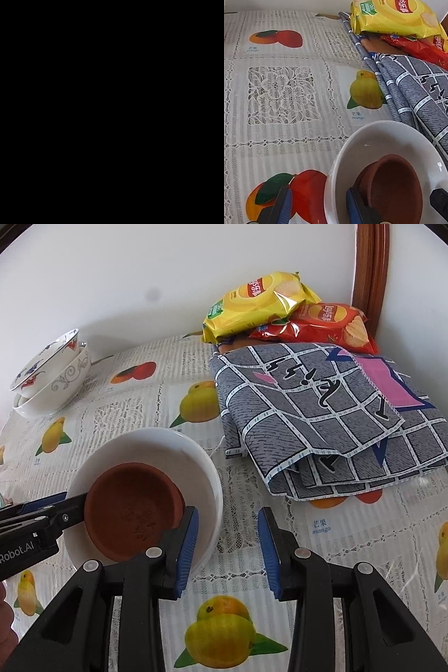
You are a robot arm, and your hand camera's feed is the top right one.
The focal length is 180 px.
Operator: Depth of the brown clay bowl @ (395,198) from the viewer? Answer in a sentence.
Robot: In this image, the depth of the brown clay bowl @ (395,198) is roughly 0.132 metres.
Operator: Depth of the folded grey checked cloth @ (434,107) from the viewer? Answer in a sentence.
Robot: In this image, the depth of the folded grey checked cloth @ (434,107) is roughly 0.195 metres.
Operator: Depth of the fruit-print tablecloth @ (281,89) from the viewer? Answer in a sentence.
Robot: In this image, the depth of the fruit-print tablecloth @ (281,89) is roughly 0.205 metres.
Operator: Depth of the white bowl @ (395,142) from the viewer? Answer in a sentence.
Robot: In this image, the depth of the white bowl @ (395,142) is roughly 0.156 metres.
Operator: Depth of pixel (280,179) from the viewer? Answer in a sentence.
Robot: In this image, the depth of pixel (280,179) is roughly 0.149 metres.
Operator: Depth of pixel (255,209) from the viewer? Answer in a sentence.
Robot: In this image, the depth of pixel (255,209) is roughly 0.127 metres.
